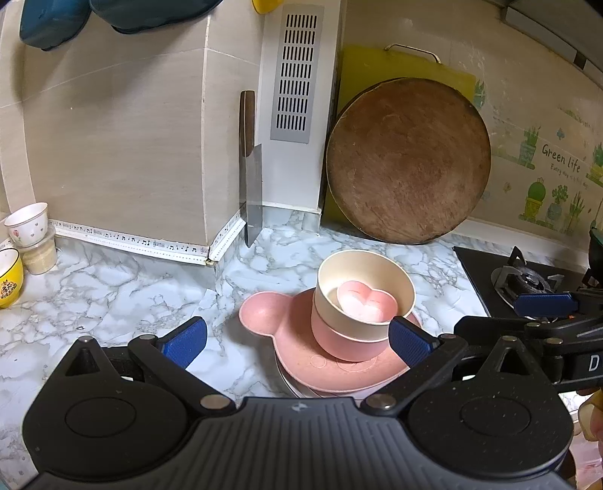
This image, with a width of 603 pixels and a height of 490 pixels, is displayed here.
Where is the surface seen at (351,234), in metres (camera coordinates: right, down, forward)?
(0.124, -0.038, 0.656)

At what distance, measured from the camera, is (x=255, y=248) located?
563mm

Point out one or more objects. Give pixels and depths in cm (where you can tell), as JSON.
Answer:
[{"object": "cream bowl", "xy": [332, 298]}, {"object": "yellow bowl", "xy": [8, 279]}, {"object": "cleaver", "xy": [251, 189], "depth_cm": 52.9}, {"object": "gas hob", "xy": [528, 283], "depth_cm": 46.8}, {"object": "pink bear-shaped plate", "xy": [279, 339], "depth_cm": 31.5}, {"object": "round wooden board", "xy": [409, 162], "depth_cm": 52.8}]

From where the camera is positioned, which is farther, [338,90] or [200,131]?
[338,90]

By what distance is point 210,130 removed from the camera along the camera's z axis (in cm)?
34.5

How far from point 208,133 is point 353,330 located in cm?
30.2

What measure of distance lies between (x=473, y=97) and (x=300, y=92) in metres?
0.42

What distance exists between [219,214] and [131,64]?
0.28m

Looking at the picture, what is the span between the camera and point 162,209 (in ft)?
1.28

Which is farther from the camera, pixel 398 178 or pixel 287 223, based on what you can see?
pixel 287 223

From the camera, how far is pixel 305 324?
346 millimetres

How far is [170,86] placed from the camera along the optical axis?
295 millimetres

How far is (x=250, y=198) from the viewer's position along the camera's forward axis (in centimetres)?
53.1

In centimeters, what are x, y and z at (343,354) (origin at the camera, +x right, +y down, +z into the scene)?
(5.1, 11.6, 30.0)

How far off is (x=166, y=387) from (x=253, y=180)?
49.7 cm

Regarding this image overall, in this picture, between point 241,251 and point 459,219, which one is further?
point 459,219

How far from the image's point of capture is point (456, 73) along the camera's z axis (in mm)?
487

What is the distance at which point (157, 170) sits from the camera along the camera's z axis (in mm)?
359
